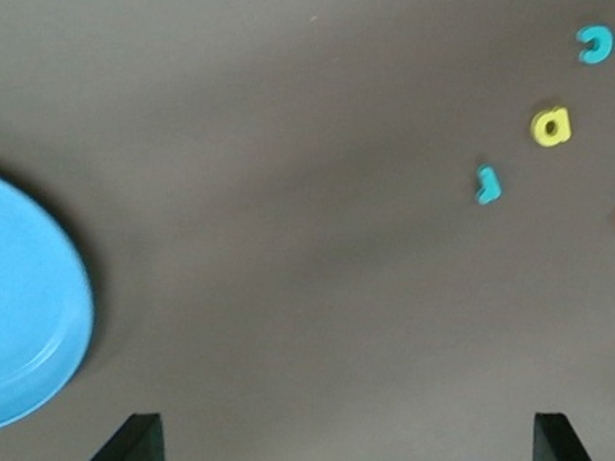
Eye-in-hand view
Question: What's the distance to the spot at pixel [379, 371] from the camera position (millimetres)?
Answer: 490 millimetres

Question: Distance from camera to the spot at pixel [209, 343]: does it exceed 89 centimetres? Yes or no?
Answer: No

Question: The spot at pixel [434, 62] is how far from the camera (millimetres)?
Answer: 396 millimetres

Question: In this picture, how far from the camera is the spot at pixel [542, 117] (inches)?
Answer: 16.2 inches

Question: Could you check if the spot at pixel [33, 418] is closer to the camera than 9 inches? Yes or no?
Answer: No

